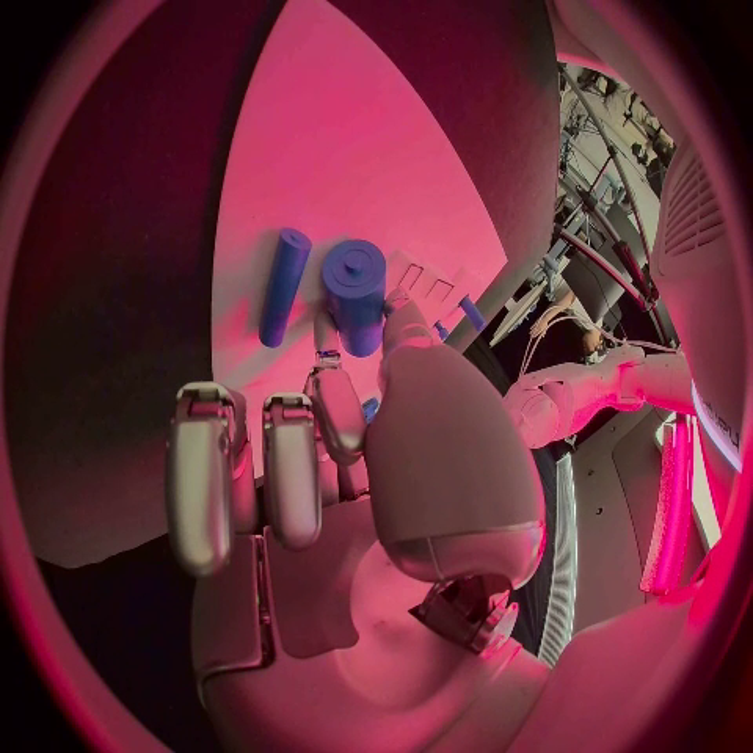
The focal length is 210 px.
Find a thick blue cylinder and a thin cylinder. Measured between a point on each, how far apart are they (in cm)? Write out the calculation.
Thick blue cylinder: at (356, 292), depth ≈ 10.3 cm
Thin cylinder: at (284, 286), depth ≈ 8.5 cm
Gap across the image ≈ 3.1 cm
Depth gap = 10.3 − 8.5 = 1.8 cm
Total distance = √(gap across the image² + depth gap²) = √(3.1² + 1.8²) = 3.6 cm
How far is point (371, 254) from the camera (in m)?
0.106
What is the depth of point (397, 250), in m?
0.138
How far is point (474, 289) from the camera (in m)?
0.287
